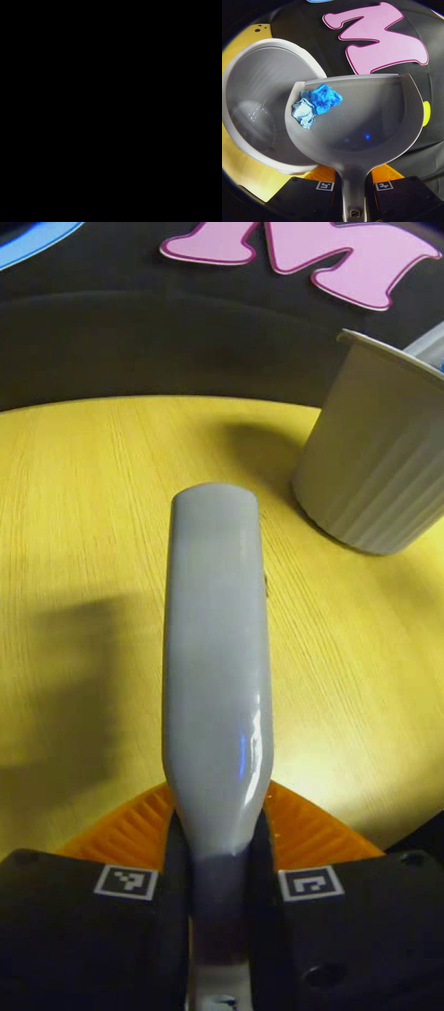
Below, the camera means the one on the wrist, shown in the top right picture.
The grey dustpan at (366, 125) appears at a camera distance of 14.5 centimetres.
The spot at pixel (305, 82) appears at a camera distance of 19.0 centimetres.
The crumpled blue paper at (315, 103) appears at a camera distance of 15.2 centimetres.
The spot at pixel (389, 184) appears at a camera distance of 5.4 centimetres.
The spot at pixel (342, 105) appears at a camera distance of 16.3 centimetres.
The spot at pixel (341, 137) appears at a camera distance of 15.0 centimetres.
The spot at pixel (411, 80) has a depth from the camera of 12.3 centimetres.
